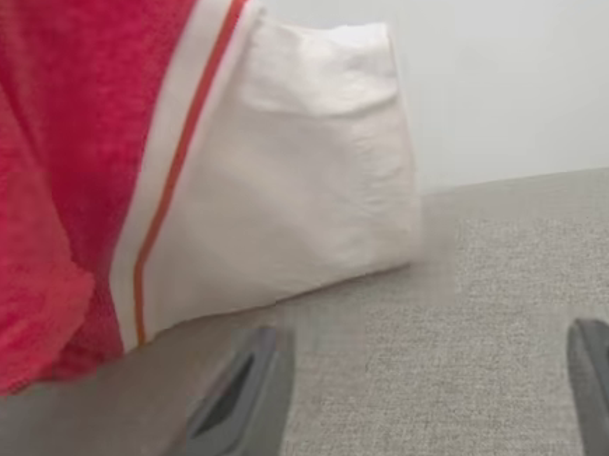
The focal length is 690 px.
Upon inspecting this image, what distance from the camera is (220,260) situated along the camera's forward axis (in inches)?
11.28

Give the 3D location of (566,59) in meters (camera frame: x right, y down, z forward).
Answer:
(0.190, -0.125, 0.493)

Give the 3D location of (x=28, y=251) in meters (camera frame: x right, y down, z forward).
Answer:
(-0.070, 0.007, 0.197)

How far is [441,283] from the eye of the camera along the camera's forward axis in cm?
28.5

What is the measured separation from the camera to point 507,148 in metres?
0.536

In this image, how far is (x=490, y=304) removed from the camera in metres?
0.258

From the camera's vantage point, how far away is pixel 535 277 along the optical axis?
0.267m

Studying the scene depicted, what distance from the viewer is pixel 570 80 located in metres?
0.498

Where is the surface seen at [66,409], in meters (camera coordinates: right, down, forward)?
(-0.091, 0.071, 0.283)

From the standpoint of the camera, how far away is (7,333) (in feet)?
0.616

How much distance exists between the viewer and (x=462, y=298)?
26.8 centimetres

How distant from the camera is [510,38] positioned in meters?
0.503
